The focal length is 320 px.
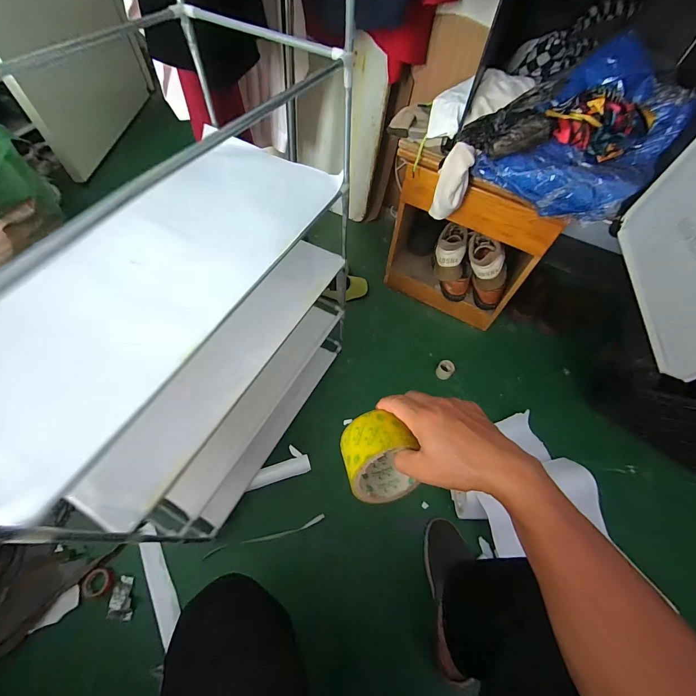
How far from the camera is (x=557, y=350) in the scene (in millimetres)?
1133

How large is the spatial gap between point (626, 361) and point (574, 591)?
0.876m

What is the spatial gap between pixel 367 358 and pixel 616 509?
0.918m

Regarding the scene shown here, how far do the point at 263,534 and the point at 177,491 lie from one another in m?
0.279

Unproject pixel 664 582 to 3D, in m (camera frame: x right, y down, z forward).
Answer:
(0.881, 0.653, 0.892)

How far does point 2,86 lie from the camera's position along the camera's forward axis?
115.6 centimetres

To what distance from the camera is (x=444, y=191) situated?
2.251 feet

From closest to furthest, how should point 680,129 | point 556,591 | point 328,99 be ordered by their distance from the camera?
1. point 556,591
2. point 680,129
3. point 328,99

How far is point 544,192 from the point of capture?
570 mm

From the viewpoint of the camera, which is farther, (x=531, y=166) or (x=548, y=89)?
(x=531, y=166)

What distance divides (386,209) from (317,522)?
119.6 cm

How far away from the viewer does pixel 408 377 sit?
1052mm

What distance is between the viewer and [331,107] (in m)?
1.129

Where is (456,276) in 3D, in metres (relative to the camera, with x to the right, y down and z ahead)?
(0.340, -0.225, 0.997)

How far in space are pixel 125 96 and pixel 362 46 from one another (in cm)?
140.0

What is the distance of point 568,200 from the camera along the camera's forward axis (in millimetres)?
567

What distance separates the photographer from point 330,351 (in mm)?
946

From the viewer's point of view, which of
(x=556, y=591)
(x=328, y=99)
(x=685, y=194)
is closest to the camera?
(x=556, y=591)

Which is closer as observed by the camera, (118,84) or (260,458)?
(260,458)

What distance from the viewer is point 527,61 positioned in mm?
648

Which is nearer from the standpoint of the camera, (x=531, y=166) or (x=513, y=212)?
(x=531, y=166)

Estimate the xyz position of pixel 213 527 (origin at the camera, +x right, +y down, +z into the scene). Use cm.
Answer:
(-29.7, 39.7, 72.7)

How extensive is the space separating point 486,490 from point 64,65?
1922mm
